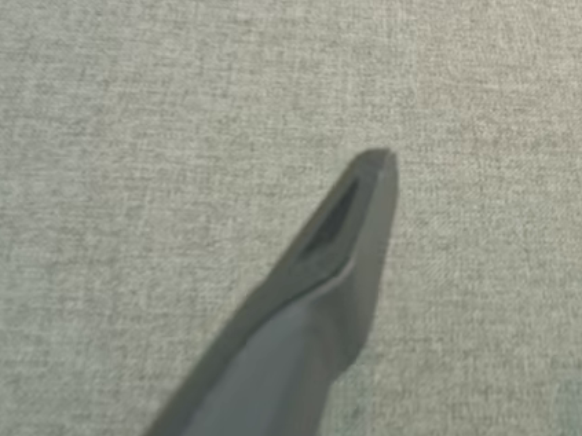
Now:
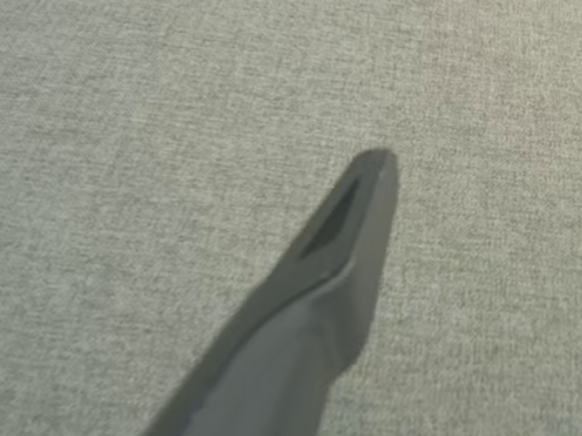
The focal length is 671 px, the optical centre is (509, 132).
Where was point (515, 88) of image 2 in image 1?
[380, 83]
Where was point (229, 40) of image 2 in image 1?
[21, 51]
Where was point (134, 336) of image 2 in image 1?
out of view
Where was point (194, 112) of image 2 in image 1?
out of view
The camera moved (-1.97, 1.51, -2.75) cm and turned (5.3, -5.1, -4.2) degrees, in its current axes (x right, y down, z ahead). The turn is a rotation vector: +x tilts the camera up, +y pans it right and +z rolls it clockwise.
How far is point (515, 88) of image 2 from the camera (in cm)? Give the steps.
In image 1: (380, 83)
Lens distortion: small
With the camera's turn undone = (380, 83) rotated by (-5.3, 5.1, 4.2) degrees = (443, 138)
Shift in x = 443 - 515 = -72 px
Pixels from centre = 443 - 509 = -66 px
Depth = (focal length * move right - pixels from centre * move ahead) / shift = (671 * (-1.97) - (-66) * (-2.75)) / (-72) = (-1321.87 - 181.5) / (-72) = -1503.37 / (-72) = 20.9 cm
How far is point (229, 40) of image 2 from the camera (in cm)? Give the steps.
In image 1: (21, 51)
Lens distortion: too large to triangulate
Depth by eye ~ 20.0 cm
